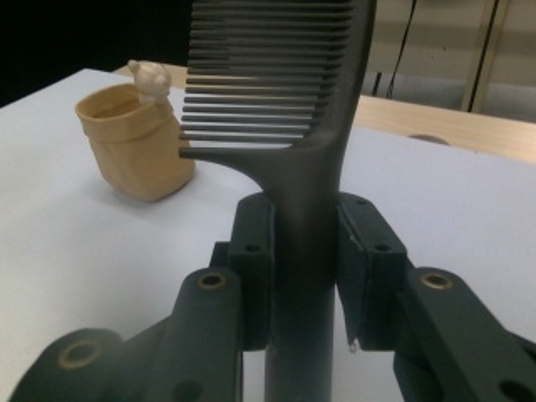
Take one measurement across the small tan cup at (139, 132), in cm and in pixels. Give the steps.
True span ~ 10.7 cm
Endpoints: (119, 85), (166, 196)
Span in pixels = sqrt((166 - 119)**2 + (196 - 85)**2) = 121 px
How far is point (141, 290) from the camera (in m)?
0.238
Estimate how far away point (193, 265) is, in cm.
24.9
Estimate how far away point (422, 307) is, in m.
0.062
